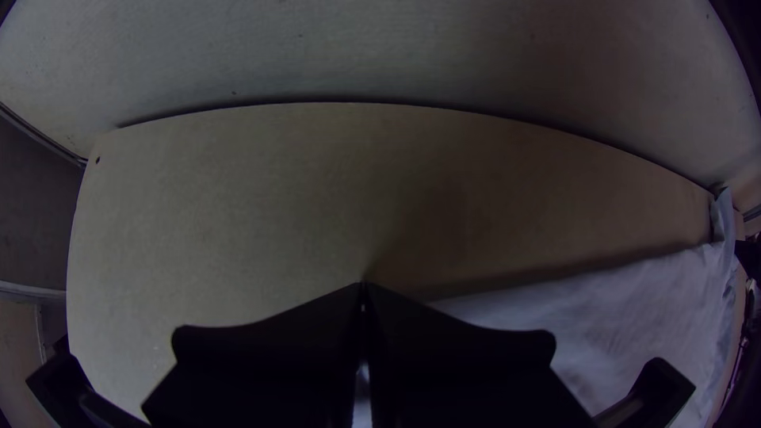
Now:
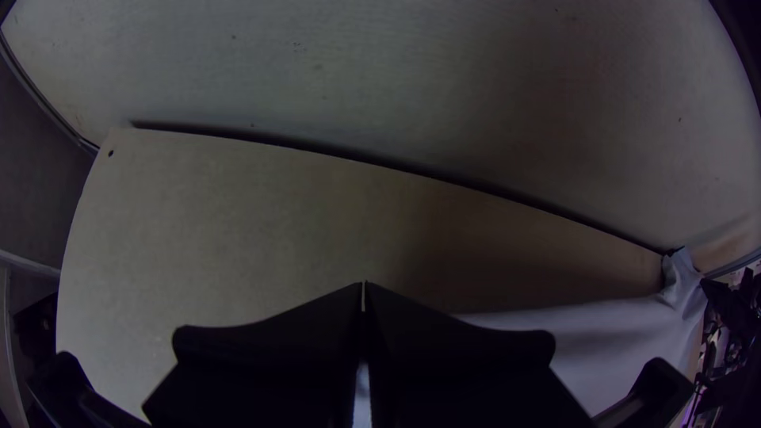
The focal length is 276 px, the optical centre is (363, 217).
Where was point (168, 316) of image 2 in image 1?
[163, 320]
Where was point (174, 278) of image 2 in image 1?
[164, 276]
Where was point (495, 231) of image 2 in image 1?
[536, 167]
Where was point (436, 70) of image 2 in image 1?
out of view
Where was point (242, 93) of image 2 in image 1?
[209, 55]
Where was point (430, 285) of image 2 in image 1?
[468, 241]
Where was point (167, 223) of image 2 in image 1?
[152, 216]
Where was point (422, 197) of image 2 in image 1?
[441, 134]
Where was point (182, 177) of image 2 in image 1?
[164, 164]
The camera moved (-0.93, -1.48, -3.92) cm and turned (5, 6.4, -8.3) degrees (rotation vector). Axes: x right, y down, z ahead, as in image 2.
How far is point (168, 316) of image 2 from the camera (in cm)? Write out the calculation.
Same point in image 1: (163, 320)
Lens distortion: too large to triangulate
Estimated depth ~ 14.4 cm
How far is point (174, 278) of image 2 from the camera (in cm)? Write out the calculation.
Same point in image 1: (164, 276)
Lens distortion: too large to triangulate
Estimated depth ~ 15.4 cm
